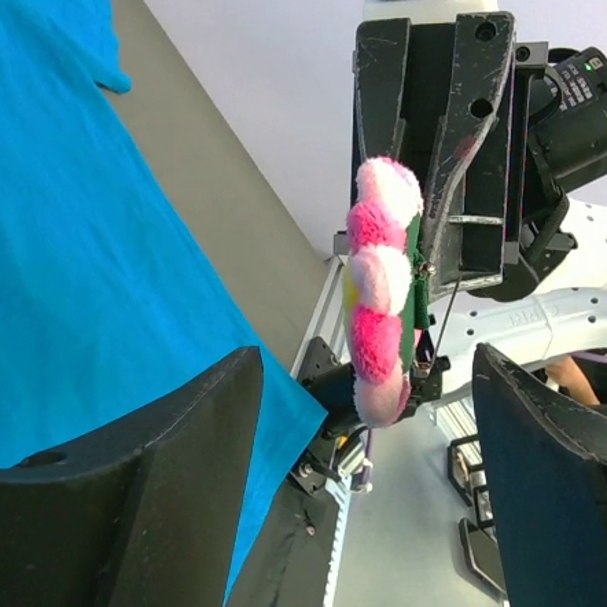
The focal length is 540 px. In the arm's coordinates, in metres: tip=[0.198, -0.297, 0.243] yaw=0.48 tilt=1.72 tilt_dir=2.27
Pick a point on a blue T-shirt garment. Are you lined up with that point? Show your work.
Blue T-shirt garment: at (70, 301)
Where the gripper would land if it went straight down: (363, 356)
Error right in the image ≈ -0.023 m
Error up in the image ≈ 0.172 m
Image right, in the arm's axes = (cos(yaw), sin(yaw)) = (cos(0.48), sin(0.48)) = (0.887, 0.462)
Image up, in the arm's axes = (-sin(yaw), cos(yaw)) = (-0.462, 0.887)
Move = error right × image right + error up × image up = -0.023 × (0.887, 0.462) + 0.172 × (-0.462, 0.887) = (-0.100, 0.142) m
New position = tip + move = (0.198, -0.297) + (-0.100, 0.142) = (0.098, -0.155) m
Length of the move = √((-0.100)² + 0.142²) = 0.174 m
Lined up (within 0.02 m)? 0.174 ≥ 0.02, so no
